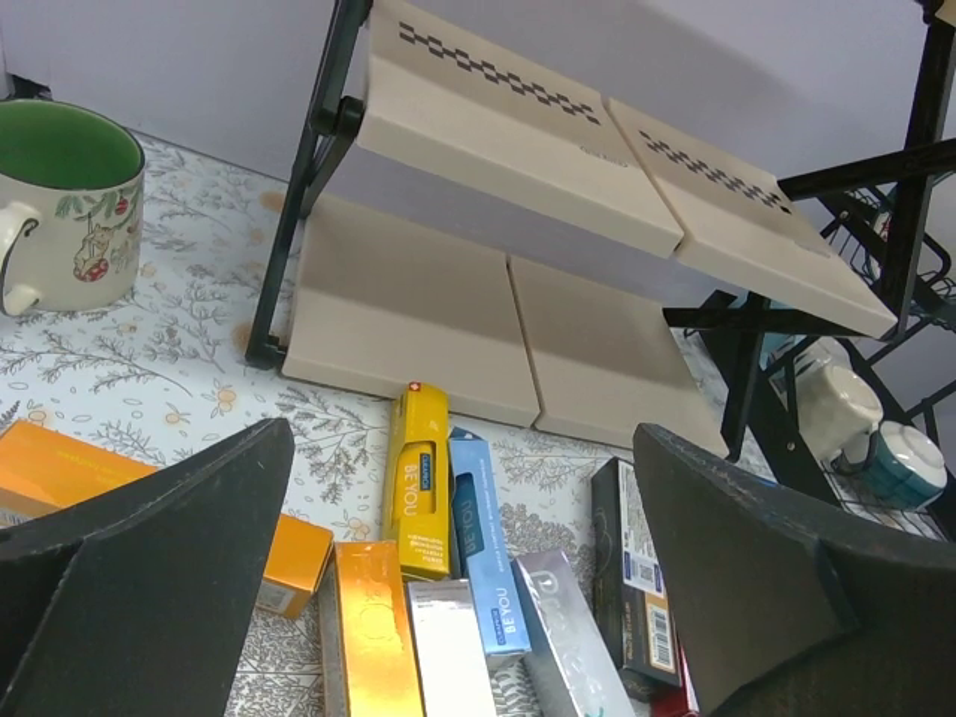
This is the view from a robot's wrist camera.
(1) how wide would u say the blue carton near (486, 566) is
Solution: 3.3 centimetres
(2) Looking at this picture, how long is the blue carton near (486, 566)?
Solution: 17.3 centimetres
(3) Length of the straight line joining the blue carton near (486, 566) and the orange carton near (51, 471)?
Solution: 26.1 centimetres
